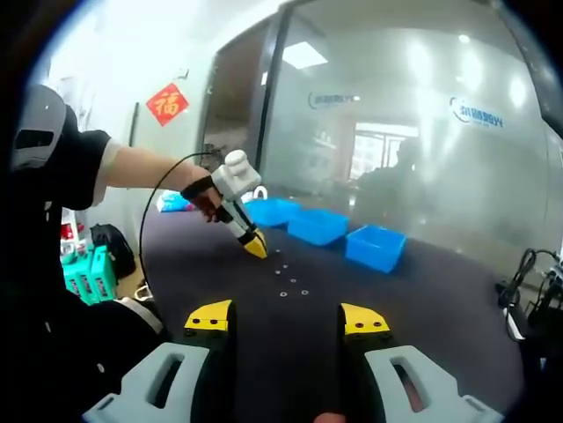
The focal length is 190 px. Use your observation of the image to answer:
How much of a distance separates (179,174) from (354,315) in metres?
0.33

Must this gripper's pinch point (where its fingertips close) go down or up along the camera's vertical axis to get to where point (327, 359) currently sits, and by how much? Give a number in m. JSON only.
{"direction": "down", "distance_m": 0.089}

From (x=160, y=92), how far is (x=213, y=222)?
62.95 inches

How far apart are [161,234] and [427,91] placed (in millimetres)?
982

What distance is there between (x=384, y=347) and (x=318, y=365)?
123mm

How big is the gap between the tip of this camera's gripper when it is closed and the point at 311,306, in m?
0.13

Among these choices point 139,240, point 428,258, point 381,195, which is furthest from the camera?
point 381,195

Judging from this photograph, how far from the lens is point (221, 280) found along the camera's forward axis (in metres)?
0.26

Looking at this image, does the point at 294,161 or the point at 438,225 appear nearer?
the point at 438,225

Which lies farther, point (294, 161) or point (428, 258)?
point (294, 161)

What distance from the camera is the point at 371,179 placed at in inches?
26.23

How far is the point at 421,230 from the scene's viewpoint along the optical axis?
0.56 metres

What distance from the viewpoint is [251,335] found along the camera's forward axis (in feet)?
0.57

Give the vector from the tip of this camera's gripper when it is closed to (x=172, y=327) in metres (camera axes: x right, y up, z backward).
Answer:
(-0.144, -0.068, -0.025)

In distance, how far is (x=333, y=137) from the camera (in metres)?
0.74

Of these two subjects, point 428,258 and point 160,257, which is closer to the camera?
point 160,257

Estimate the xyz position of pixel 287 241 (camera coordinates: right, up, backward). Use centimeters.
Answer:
(-0.8, -5.8, -44.8)

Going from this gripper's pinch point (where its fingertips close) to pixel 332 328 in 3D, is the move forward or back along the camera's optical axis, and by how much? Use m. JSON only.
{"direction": "forward", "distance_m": 0.066}

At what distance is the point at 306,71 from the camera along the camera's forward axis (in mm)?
752

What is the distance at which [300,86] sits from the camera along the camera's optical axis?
0.79 meters

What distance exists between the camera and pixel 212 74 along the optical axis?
134.4cm

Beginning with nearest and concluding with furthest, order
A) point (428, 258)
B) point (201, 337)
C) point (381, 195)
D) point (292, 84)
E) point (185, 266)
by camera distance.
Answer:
1. point (201, 337)
2. point (185, 266)
3. point (428, 258)
4. point (381, 195)
5. point (292, 84)

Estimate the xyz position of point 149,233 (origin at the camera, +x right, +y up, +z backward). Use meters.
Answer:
(-0.347, -0.040, -0.365)

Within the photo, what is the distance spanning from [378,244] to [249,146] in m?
0.87

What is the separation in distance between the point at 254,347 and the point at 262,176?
0.98 m

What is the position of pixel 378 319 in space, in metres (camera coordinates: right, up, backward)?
(0.047, -0.054, -0.080)

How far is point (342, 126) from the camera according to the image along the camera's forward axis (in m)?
0.70
